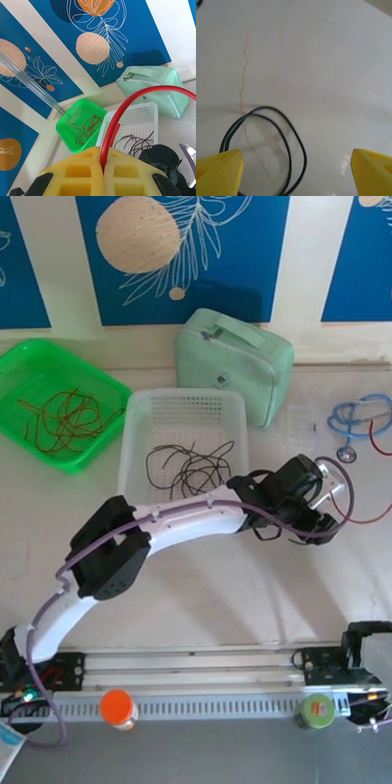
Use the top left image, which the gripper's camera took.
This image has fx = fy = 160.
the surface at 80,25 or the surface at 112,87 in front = surface at 80,25
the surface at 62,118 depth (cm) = 104.2
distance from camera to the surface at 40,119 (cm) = 104.9
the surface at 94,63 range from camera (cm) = 83.8
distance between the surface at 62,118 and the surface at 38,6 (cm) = 63.5
